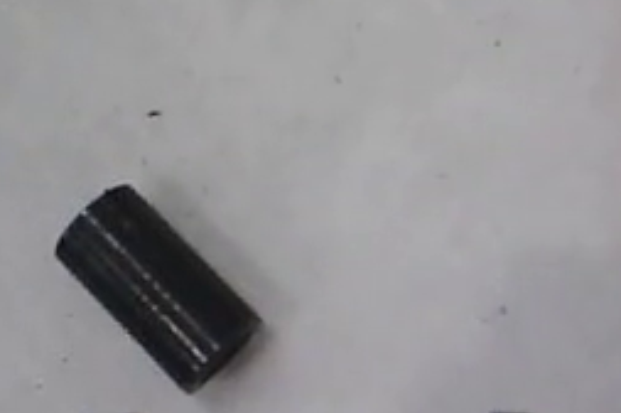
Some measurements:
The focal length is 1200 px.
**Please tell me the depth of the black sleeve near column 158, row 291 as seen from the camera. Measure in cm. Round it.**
around 20 centimeters

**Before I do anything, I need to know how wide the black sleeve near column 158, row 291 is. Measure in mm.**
around 17 millimeters

